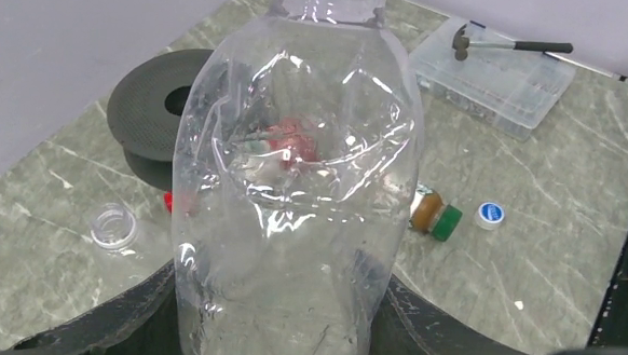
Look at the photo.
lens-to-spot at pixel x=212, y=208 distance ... 9.9 centimetres.
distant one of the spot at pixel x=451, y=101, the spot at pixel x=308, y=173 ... The spot at pixel x=451, y=101.
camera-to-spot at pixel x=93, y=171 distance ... 61.2 centimetres.
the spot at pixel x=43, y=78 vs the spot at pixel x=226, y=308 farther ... The spot at pixel x=43, y=78.
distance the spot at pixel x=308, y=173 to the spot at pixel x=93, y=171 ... 59.5 centimetres.
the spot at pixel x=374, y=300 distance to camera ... 10.7 centimetres.
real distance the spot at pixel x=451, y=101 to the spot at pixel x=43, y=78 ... 56.0 centimetres.
